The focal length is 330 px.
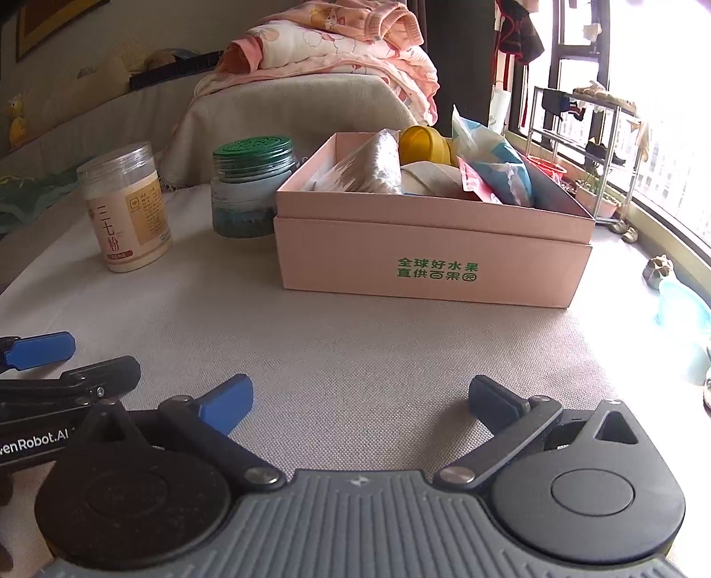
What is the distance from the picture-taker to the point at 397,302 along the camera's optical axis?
0.205 meters

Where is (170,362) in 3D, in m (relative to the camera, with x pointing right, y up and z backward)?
(-0.108, -0.036, -0.165)

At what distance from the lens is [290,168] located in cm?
23.3

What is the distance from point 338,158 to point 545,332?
0.254m

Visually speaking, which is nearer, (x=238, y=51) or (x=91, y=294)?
(x=91, y=294)

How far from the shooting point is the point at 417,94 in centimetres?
42.4

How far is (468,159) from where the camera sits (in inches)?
10.03

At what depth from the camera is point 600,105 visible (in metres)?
1.281

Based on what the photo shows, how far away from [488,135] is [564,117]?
8.195 feet

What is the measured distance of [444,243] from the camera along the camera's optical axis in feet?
0.589

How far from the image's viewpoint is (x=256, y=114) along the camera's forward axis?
1.107ft

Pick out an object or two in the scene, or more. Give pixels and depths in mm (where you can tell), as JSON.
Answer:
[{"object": "blue tub", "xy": [684, 320]}, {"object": "pale roll", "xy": [429, 175], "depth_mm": 214}, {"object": "red pouch", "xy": [477, 184], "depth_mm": 189}, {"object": "pink box", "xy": [426, 262], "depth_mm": 188}, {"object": "metal rack", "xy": [612, 148], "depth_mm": 1299}]

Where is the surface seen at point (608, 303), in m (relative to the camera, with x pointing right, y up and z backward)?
(0.190, -0.003, -0.201)

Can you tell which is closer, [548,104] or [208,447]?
[208,447]

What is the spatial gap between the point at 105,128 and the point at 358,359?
48.97 inches

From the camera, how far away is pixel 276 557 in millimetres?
35

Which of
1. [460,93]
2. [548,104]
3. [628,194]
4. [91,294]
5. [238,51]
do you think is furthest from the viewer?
[548,104]

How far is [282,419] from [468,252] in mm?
132
